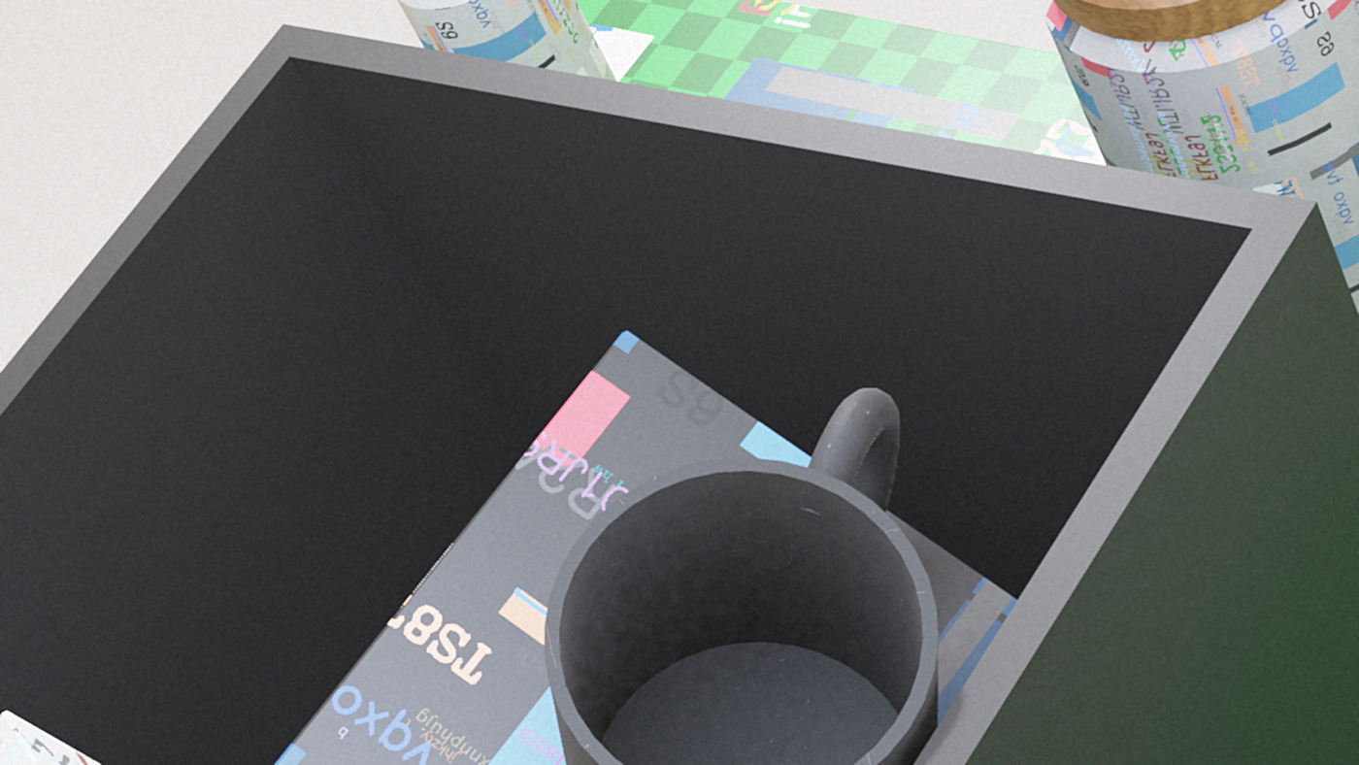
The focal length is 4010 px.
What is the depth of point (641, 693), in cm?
86.8
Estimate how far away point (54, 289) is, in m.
2.52
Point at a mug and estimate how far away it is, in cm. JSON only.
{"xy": [750, 614], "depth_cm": 85.9}
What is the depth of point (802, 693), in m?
0.87
